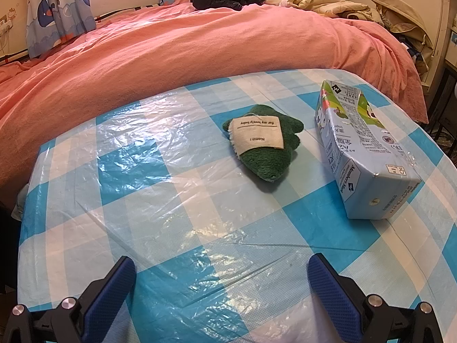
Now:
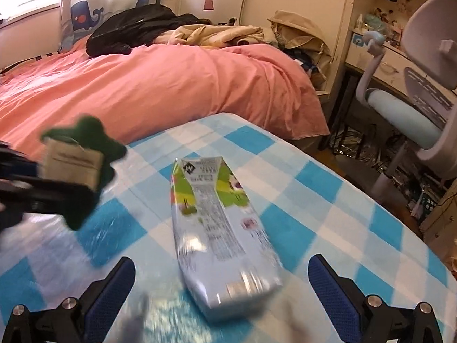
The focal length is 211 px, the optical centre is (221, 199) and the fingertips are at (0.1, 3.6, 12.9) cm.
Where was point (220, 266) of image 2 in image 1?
[374, 154]
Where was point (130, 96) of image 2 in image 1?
[264, 34]
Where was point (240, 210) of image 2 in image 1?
[379, 129]
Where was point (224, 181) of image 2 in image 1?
[363, 108]
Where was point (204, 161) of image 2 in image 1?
[348, 87]
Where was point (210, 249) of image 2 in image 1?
[363, 145]
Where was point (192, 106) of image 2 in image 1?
[319, 57]
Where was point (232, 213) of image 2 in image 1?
[374, 129]
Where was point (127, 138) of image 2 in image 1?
[263, 66]
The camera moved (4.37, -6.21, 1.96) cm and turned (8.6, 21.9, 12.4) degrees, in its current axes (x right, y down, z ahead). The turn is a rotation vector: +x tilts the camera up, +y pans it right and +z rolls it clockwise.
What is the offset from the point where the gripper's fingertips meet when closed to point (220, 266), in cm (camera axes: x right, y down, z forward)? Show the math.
In image 1: (374, 154)
Lens distortion: too large to triangulate
Depth by eye ~ 11.4 cm
Right of the camera = (x - centre x) * depth / focal length = (220 - 221) * 11.4 / 211 = -0.1 cm
Down from the camera = (y - centre y) * depth / focal length = (266 - 199) * 11.4 / 211 = 3.6 cm
Offset = (right, down, depth) - fingertips = (-0.1, 3.6, 11.4) - (0.1, 3.6, 12.9) = (-0.2, 0.0, -1.5) cm
Between the fingers? yes
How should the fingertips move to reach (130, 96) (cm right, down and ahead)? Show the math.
In image 1: (264, 34)
Lens distortion: too large to triangulate
Depth by eye ~ 25.8 cm
Right of the camera ~ -13.1 cm
Down from the camera ~ -14.9 cm
Offset = (right, down, depth) - fingertips = (-13.1, -14.9, 25.8) - (0.1, 3.6, 12.9) = (-13.2, -18.5, 12.9) cm
Between the fingers? no
